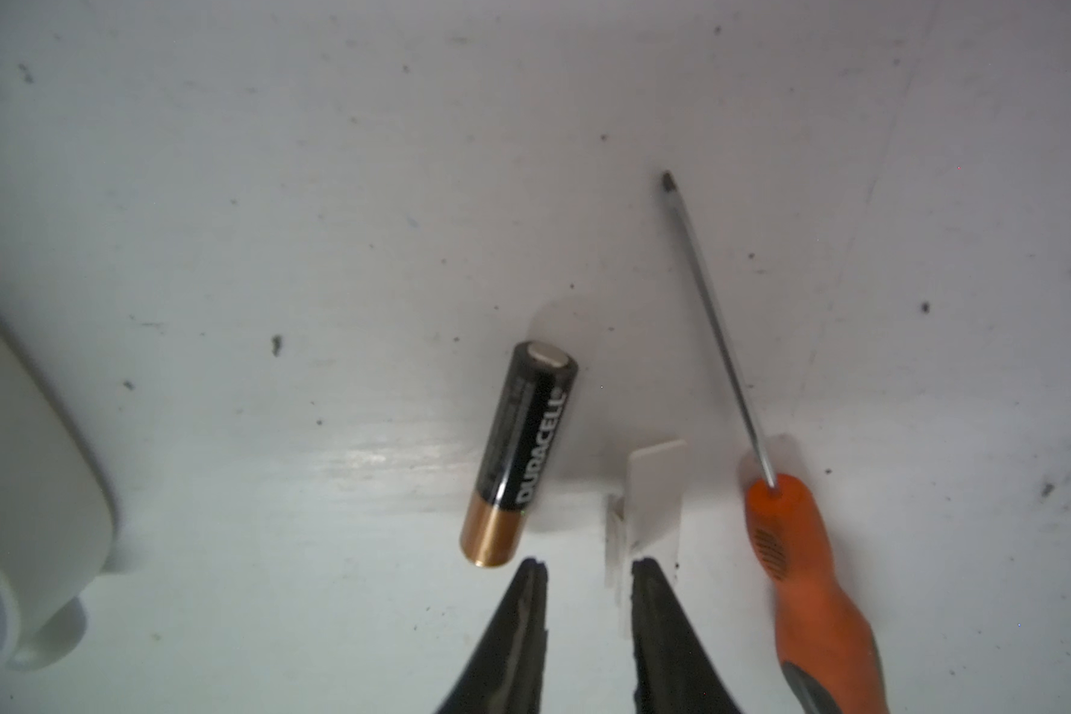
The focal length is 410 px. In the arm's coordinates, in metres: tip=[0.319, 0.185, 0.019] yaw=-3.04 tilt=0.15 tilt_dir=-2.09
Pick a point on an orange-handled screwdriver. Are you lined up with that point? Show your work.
Orange-handled screwdriver: pixel (825, 642)
Where the gripper would land: (578, 525)
Error right in the image ≈ 0.059 m
Error up in the image ≈ -0.018 m
Image right, in the arm's axes = (cos(yaw), sin(yaw)) = (cos(-3.04), sin(-3.04)) = (-0.995, -0.101)
Image up, in the arm's axes = (-sin(yaw), cos(yaw)) = (0.101, -0.995)
Move = error right × image right + error up × image up = 0.059 × (-0.995, -0.101) + (-0.018) × (0.101, -0.995) = (-0.061, 0.012) m
New position = tip + move = (0.319, 0.185) + (-0.061, 0.012) = (0.258, 0.197) m
Length of the move = √((-0.061)² + 0.012²) = 0.062 m
Lined up (within 0.02 m)? 0.062 ≥ 0.02, so no
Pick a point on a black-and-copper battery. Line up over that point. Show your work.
Black-and-copper battery: pixel (540, 376)
Where the gripper would land: (578, 525)
Error right in the image ≈ -0.009 m
Error up in the image ≈ 0.048 m
Image right, in the arm's axes = (cos(yaw), sin(yaw)) = (cos(-3.04), sin(-3.04)) = (-0.995, -0.101)
Image up, in the arm's axes = (-sin(yaw), cos(yaw)) = (0.101, -0.995)
Move = error right × image right + error up × image up = -0.009 × (-0.995, -0.101) + 0.048 × (0.101, -0.995) = (0.014, -0.047) m
New position = tip + move = (0.319, 0.185) + (0.014, -0.047) = (0.333, 0.138) m
Length of the move = √(0.014² + (-0.047)²) = 0.049 m
Lined up before moving (within 0.02 m)? 0.049 ≥ 0.02, so no
